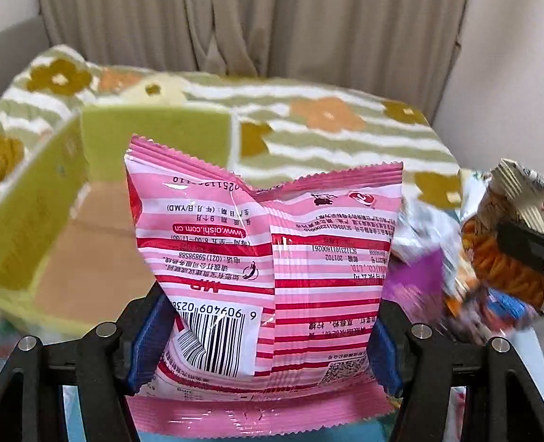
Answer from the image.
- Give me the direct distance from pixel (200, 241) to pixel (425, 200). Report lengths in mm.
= 822
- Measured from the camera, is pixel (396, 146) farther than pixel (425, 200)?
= yes
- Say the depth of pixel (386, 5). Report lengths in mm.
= 982
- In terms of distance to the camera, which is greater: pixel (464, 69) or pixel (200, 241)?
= pixel (464, 69)
